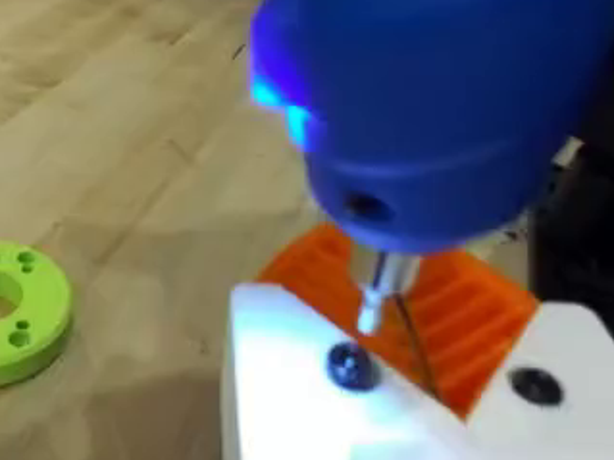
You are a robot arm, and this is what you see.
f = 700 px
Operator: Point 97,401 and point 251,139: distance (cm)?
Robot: 27.8 centimeters.
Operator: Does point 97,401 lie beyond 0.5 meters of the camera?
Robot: No.
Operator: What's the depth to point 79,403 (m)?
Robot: 0.323 meters.
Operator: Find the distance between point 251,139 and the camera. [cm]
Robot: 55.2 centimeters.
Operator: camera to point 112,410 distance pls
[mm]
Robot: 324 millimeters.
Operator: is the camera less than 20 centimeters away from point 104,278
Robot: No.
